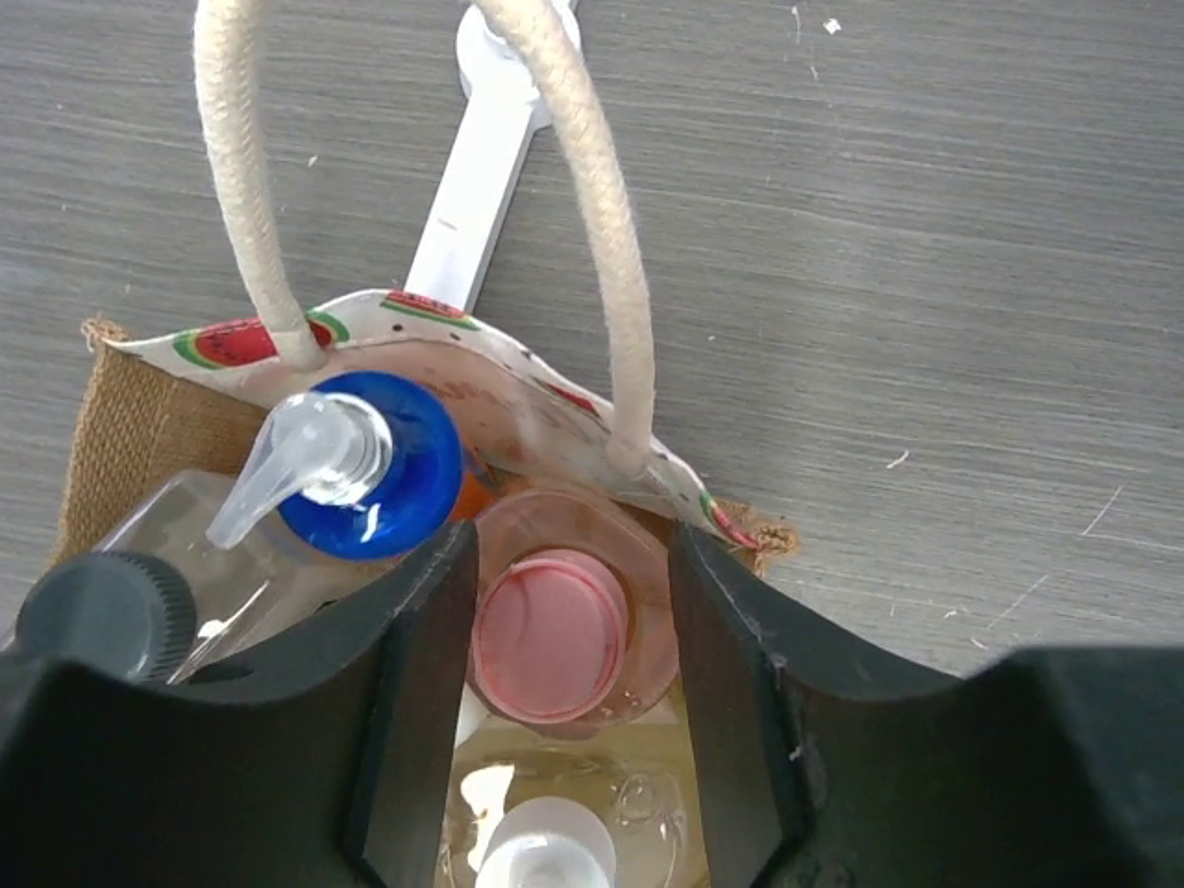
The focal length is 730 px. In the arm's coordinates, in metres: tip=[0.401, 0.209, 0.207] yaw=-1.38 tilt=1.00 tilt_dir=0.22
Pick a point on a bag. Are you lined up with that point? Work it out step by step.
Bag: at (174, 402)
Where the gripper would land if it went straight down: (578, 539)
Error right in the picture ≈ -0.127 m
Error up in the picture ≈ 0.043 m
Picture right, in the arm's axes = (cos(yaw), sin(yaw)) = (cos(-1.38), sin(-1.38)) = (0.190, -0.982)
Picture up, in the arm's axes = (-sin(yaw), cos(yaw)) = (0.982, 0.190)
Move = error right × picture right + error up × picture up = -0.127 × (0.190, -0.982) + 0.043 × (0.982, 0.190) = (0.018, 0.133) m
New position = tip + move = (0.401, 0.209) + (0.018, 0.133) = (0.419, 0.342) m
Length of the move = √(0.018² + 0.133²) = 0.134 m
Lined up (within 0.02 m)? 0.134 ≥ 0.02, so no
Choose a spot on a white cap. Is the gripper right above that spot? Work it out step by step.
White cap: at (548, 842)
Where the gripper would land if it went straight down: (578, 539)
Error right in the picture ≈ -0.006 m
Error up in the picture ≈ -0.065 m
Picture right, in the arm's axes = (cos(yaw), sin(yaw)) = (cos(-1.38), sin(-1.38)) = (0.190, -0.982)
Picture up, in the arm's axes = (-sin(yaw), cos(yaw)) = (0.982, 0.190)
Move = error right × picture right + error up × picture up = -0.006 × (0.190, -0.982) + (-0.065) × (0.982, 0.190) = (-0.065, -0.006) m
New position = tip + move = (0.401, 0.209) + (-0.065, -0.006) = (0.336, 0.203) m
Length of the move = √((-0.065)² + (-0.006)²) = 0.065 m
Lined up (within 0.02 m)? 0.065 ≥ 0.02, so no
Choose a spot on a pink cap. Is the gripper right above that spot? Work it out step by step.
Pink cap: at (552, 618)
Where the gripper would land if it went straight down: (578, 539)
Error right in the picture ≈ -0.007 m
Error up in the picture ≈ -0.018 m
Picture right, in the arm's axes = (cos(yaw), sin(yaw)) = (cos(-1.38), sin(-1.38)) = (0.190, -0.982)
Picture up, in the arm's axes = (-sin(yaw), cos(yaw)) = (0.982, 0.190)
Move = error right × picture right + error up × picture up = -0.007 × (0.190, -0.982) + (-0.018) × (0.982, 0.190) = (-0.019, 0.003) m
New position = tip + move = (0.401, 0.209) + (-0.019, 0.003) = (0.382, 0.212) m
Length of the move = √((-0.019)² + 0.003²) = 0.019 m
Lined up (within 0.02 m)? 0.019 < 0.02, so yes
